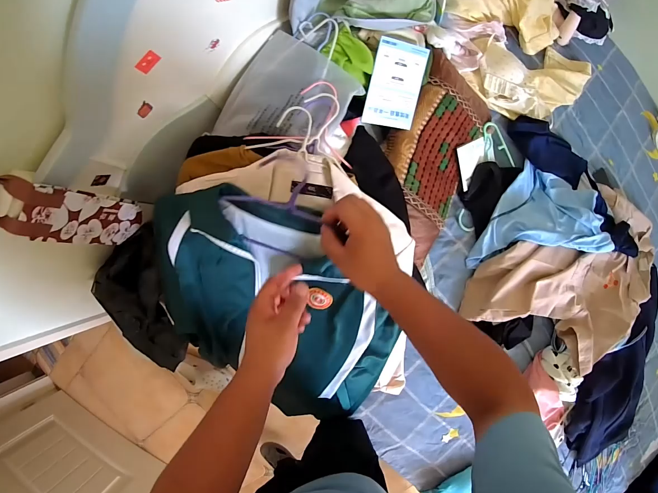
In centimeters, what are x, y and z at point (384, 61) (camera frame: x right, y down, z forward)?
(10.7, -34.0, 56.5)

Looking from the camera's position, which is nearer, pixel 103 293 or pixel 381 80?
pixel 381 80

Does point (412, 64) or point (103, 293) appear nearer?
point (412, 64)

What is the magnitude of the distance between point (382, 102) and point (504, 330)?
621mm

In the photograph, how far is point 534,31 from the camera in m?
0.69

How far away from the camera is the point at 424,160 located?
67.9cm

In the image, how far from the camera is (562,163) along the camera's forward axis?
72.3 cm

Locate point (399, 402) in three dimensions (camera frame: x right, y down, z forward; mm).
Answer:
(187, 400, 816)

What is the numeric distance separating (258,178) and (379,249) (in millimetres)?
246

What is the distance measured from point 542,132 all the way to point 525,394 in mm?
710

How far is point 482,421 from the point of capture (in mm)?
339

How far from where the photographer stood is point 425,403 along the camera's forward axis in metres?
0.81

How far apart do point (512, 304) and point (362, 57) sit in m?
0.63

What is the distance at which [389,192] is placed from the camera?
0.63 m

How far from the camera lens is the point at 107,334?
4.574 feet

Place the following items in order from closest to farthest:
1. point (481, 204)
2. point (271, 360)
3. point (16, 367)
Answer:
point (271, 360) < point (481, 204) < point (16, 367)

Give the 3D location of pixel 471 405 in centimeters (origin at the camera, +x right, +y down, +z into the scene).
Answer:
(17.3, 18.6, 35.4)

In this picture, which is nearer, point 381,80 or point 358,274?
point 358,274

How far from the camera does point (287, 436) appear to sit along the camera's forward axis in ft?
4.28

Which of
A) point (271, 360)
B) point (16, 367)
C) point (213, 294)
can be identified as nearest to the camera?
point (271, 360)

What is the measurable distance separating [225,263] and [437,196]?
1.477 feet

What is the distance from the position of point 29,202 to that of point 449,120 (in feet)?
2.60

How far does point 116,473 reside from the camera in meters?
1.10
